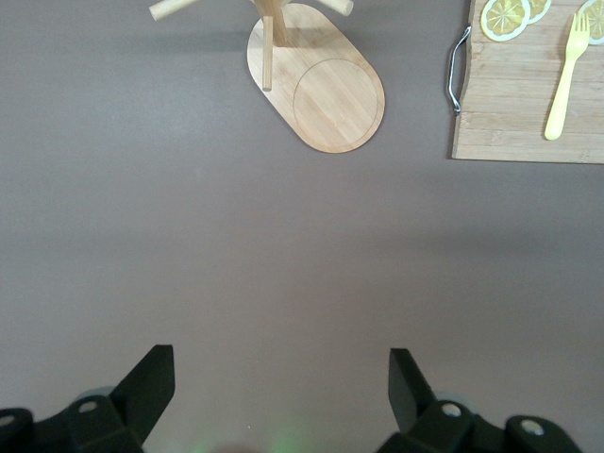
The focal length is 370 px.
(1) Give the depth of the spot at (414,146) relative to the camera.
Solution: 53.8 cm.
(2) Could you tell me how far apart the spot at (179,398) and the spot at (414,146) really are?
Solution: 58.7 cm.
(3) How far does the camera sit from the spot at (383,228)?
Solution: 56.9 cm.
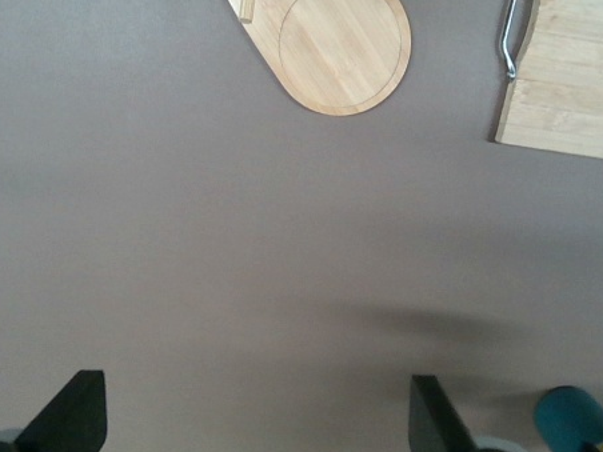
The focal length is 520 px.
(4) Give the depth of the spot at (26,412) relative to the camera.
Solution: 63.1 cm.
(5) Could you tell me how far apart the spot at (590,60) and the spot at (26,412) really are?
Solution: 74.4 cm.
(6) How far does the camera sit from the spot at (214,354)?
Solution: 61.0 cm.
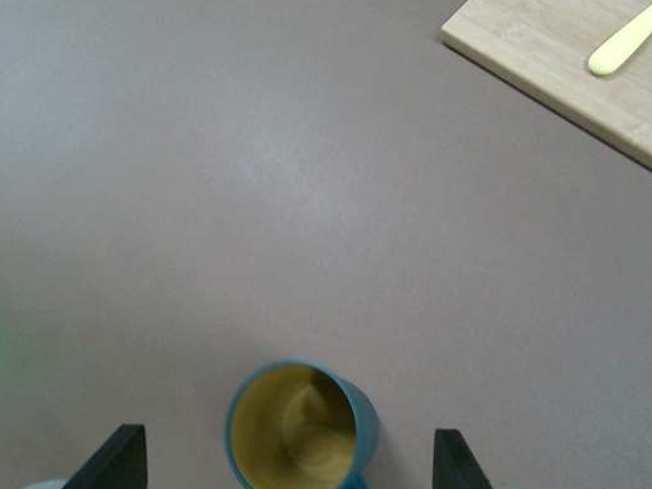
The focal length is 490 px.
(7) Give the depth of the spot at (599,74) relative to the camera.
Solution: 38.8 cm.
(8) Could you tell me how far apart the spot at (599,74) and the spot at (424,120) really are?
Solution: 13.8 cm.
(9) How far does the camera sit from the spot at (391,402)?
Solution: 35.7 cm.
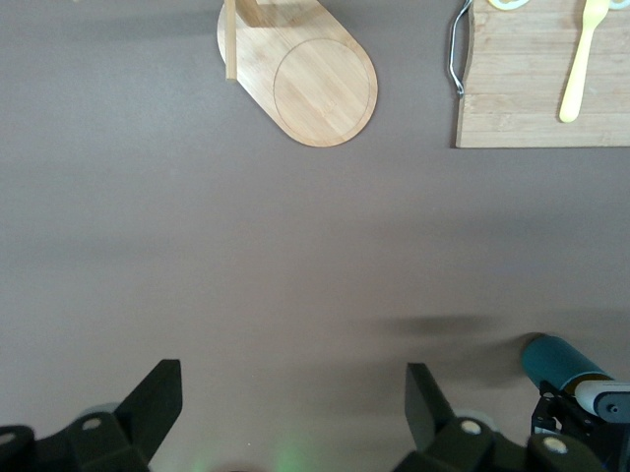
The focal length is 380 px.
(10) Give the depth of the spot at (428,421) relative to the camera.
Solution: 11.7 cm.
(11) Could you tell me how far apart the spot at (317,322) and the spot at (386,268) really are?
Solution: 13.2 cm.
(12) How far does the camera sit from the spot at (535,103)?
Solution: 47.0 cm.
